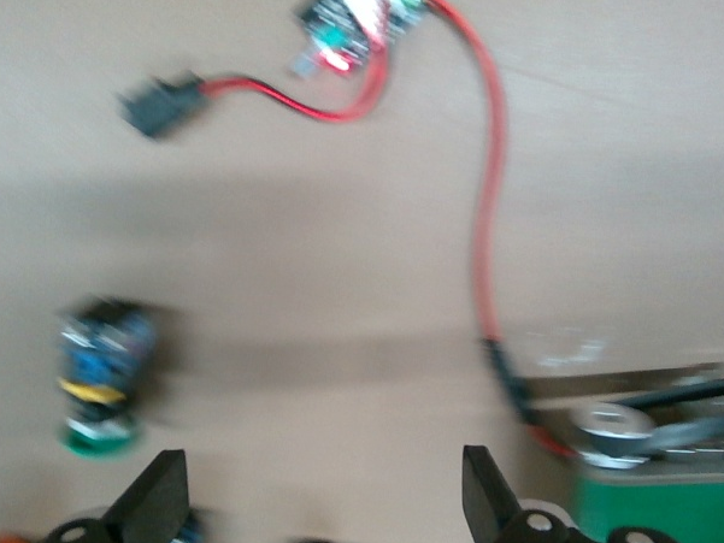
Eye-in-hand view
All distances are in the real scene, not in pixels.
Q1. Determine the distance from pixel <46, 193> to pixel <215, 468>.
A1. 7 inches

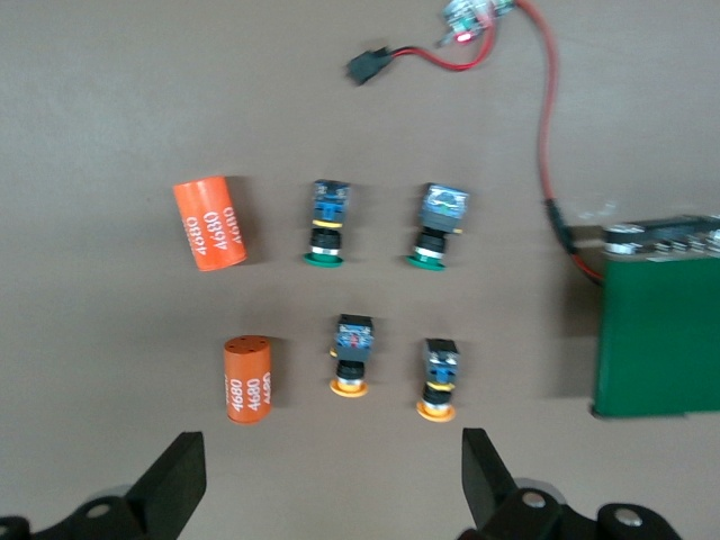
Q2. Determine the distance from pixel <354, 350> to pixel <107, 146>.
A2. 12 inches

